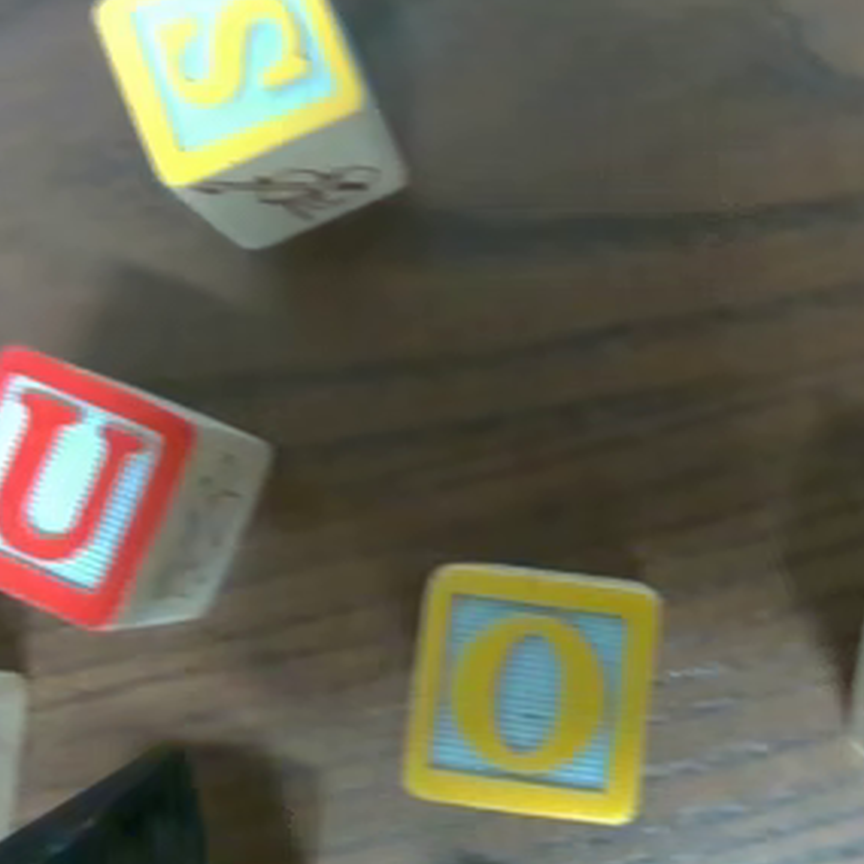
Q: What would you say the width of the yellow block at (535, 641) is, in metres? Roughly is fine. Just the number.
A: 0.03
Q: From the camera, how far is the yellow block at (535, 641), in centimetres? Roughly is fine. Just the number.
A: 13
